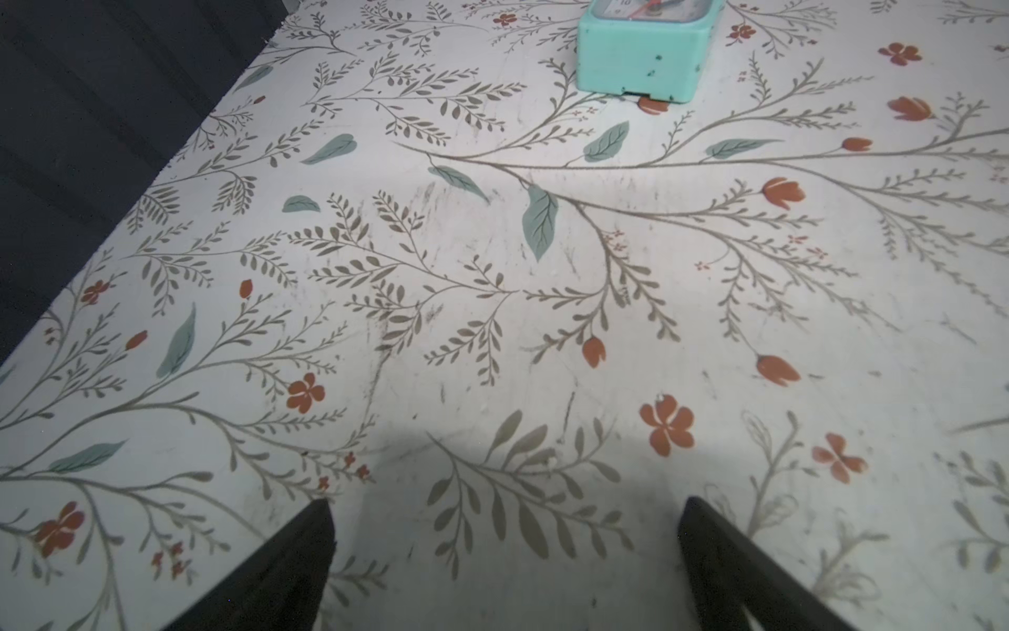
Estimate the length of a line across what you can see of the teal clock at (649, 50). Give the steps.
True size ≈ 5.8 cm
Edge pixels: (576, 49), (706, 52)
Size in pixels = √((706 - 576)² + (52 - 49)²) = 130 px
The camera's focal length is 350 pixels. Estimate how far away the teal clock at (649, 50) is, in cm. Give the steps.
Depth = focal length · true size / size in pixels = 350 · 5.8 / 130 = 15.6 cm
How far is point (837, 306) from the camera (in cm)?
12.0
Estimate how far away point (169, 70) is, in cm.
25.3
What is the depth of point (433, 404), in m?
0.12
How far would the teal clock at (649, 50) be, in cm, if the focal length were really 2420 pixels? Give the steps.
Depth = focal length · true size / size in pixels = 2420 · 5.8 / 130 = 108.0 cm
